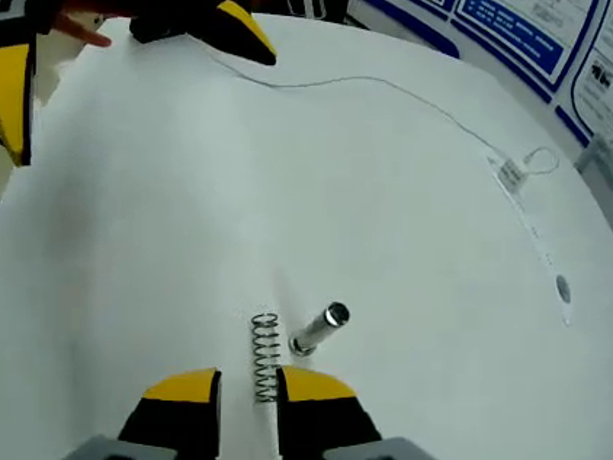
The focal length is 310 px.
The 3D distance between the spot at [231, 124] and the spot at [371, 164] comes to 143 mm.
The z-distance from the camera to the spot at [45, 166] is 194 mm.
Along the camera's viewing axis, the spot at [177, 327] is 161 mm out.
Comparing how far the spot at [231, 124] and the spot at [16, 273] are from the camera, the nearer is the spot at [16, 273].
The spot at [371, 164] has a depth from the camera of 298 mm.
